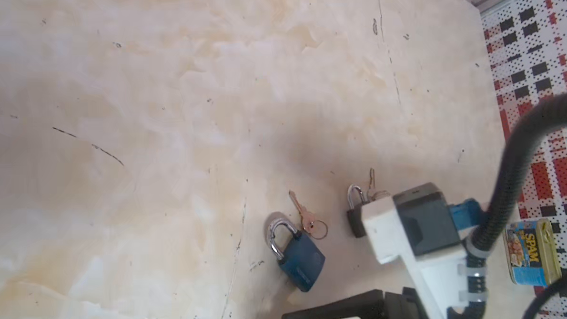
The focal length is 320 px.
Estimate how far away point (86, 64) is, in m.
0.22
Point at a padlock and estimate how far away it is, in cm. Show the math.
Pixel: (302, 260)
Endpoints: (279, 264), (310, 239)
Span in the image = √((310 − 279)² + (264 − 239)²) = 40 px
Real span ≈ 3.6 cm
Distance from the camera = focal length × real span ÷ span in the image = 320 × 3.6 ÷ 40 = 28.8 cm
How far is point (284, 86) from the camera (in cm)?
32.1
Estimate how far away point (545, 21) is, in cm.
61.9
